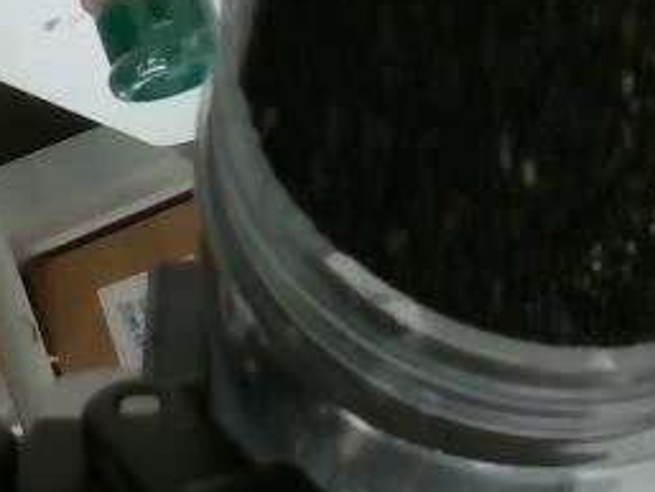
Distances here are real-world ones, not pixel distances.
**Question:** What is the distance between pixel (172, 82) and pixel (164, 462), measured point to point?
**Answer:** approx 30.0 cm

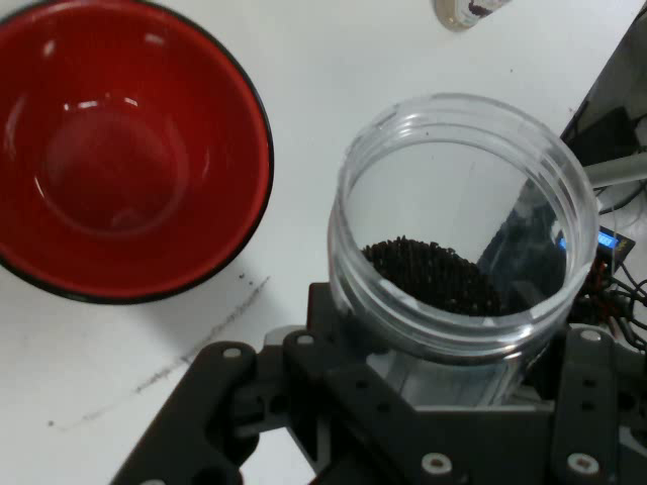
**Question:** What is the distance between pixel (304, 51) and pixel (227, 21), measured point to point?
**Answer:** approx 5.4 cm

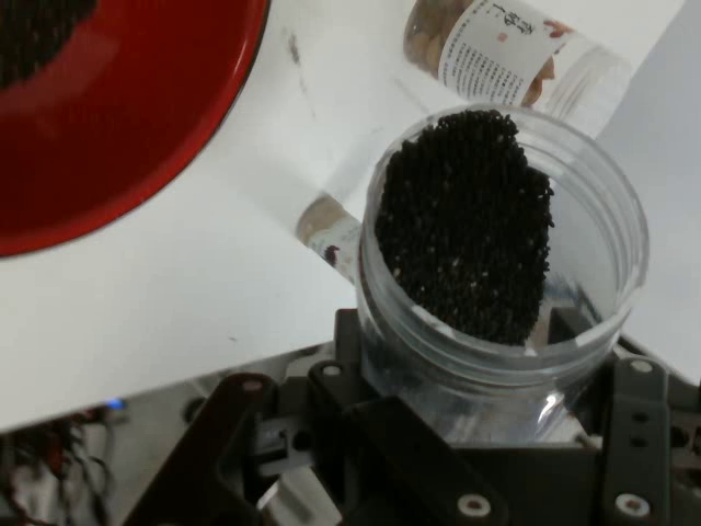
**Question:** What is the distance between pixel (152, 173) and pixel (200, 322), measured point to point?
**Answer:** approx 20.9 cm

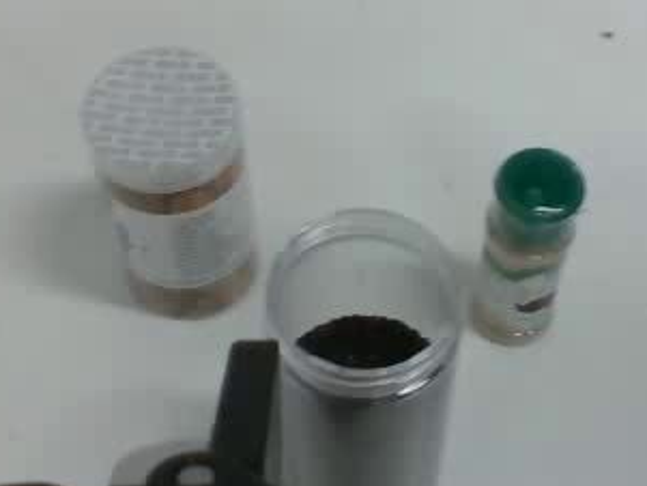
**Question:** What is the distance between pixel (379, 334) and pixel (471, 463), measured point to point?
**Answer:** approx 16.9 cm

